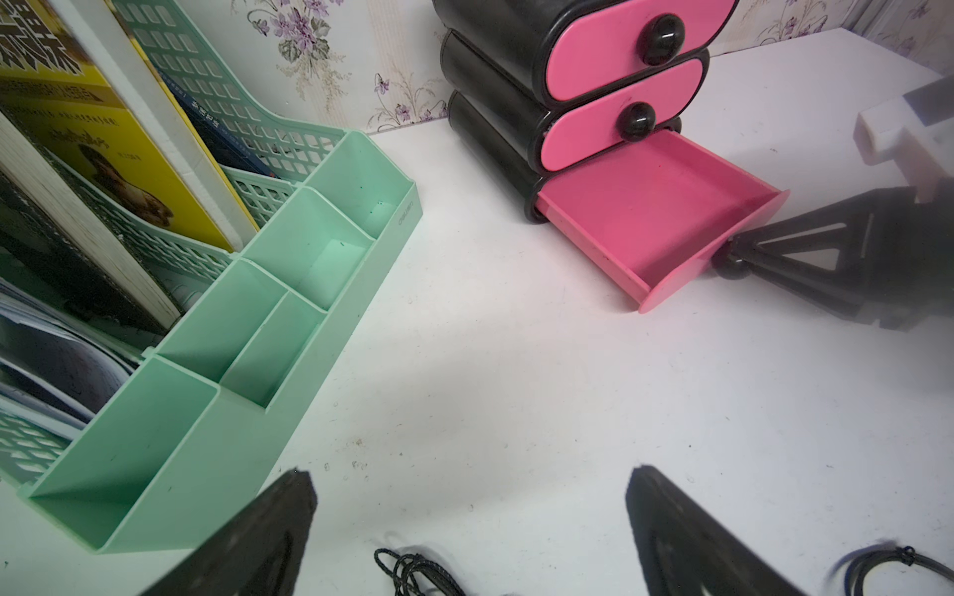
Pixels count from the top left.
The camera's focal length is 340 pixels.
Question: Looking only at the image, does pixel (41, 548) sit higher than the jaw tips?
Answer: No

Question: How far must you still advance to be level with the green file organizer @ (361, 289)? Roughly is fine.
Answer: About 9 inches

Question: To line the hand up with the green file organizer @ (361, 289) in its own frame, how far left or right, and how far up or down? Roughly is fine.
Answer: Left: 4 inches, down: 2 inches

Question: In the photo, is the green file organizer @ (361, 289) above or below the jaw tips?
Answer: Above

